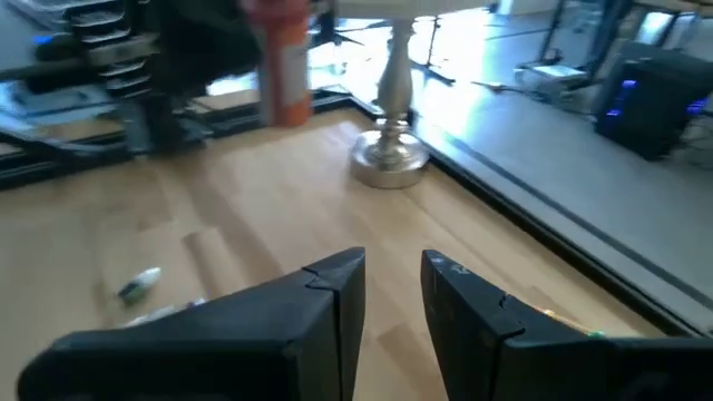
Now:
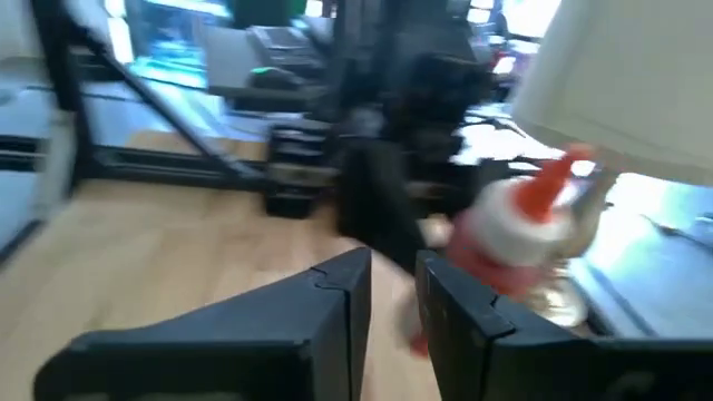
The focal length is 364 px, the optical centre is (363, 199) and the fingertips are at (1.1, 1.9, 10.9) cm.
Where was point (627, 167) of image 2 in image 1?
[414, 13]
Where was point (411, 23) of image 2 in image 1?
out of view
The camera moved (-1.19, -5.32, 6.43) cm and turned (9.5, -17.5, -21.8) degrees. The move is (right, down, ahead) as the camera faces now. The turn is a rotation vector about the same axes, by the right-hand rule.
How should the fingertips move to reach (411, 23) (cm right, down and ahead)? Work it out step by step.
Match in image 1: out of view, so can't triangulate
Estimated depth ~ 23.7 cm
Right of the camera = (x - centre x) * depth / focal length = (411 - 363) * 23.7 / 364 = 3.1 cm
Down from the camera = (y - centre y) * depth / focal length = (23 - 199) * 23.7 / 364 = -11.5 cm
From the fingertips = (right, down, depth) - fingertips = (3.1, -11.5, 23.7) - (1.1, 1.9, 10.9) = (2.0, -13.4, 12.8) cm
Between the fingers? no
